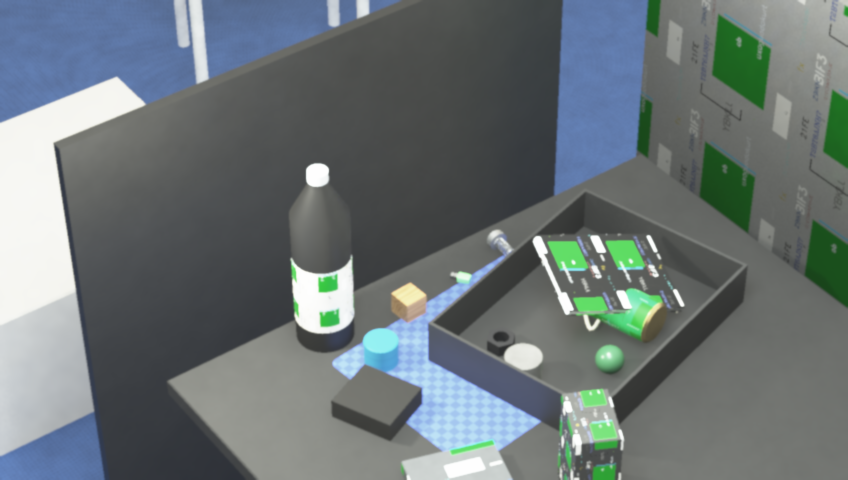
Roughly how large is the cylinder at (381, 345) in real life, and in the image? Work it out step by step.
Real size ≈ 6.1 cm
Opposite edges: (381, 329), (381, 370)
Size in the image = 370 − 329 = 41 px
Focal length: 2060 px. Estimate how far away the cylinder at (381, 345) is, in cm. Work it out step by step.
Depth = focal length × real size ÷ size in the image = 2060 × 6.1 ÷ 41 = 306.5 cm
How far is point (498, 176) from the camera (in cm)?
363.7
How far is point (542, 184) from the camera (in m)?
3.726
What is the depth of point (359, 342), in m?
3.092
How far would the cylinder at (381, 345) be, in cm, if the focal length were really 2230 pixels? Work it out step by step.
Depth = focal length × real size ÷ size in the image = 2230 × 6.1 ÷ 41 = 331.8 cm
